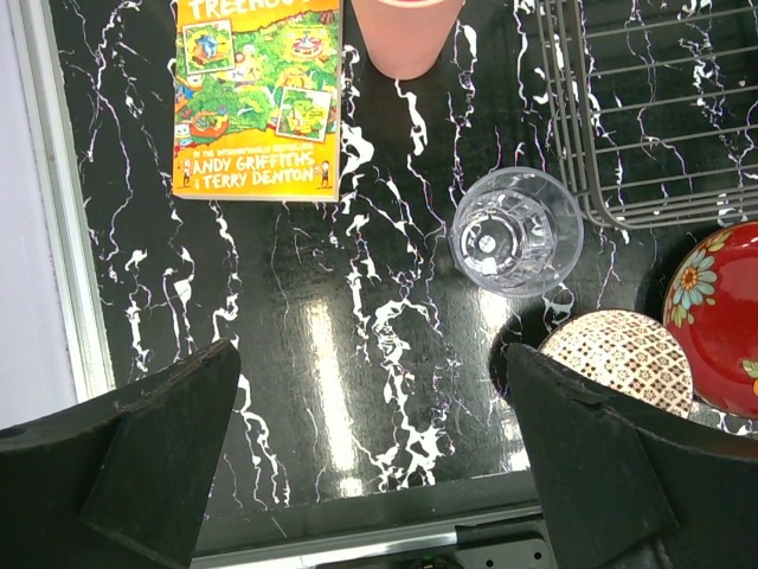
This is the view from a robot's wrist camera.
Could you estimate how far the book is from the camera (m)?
0.362 metres
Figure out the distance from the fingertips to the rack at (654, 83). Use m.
0.376 metres
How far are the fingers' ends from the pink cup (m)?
0.231 metres
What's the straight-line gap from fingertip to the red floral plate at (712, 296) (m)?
0.355 metres
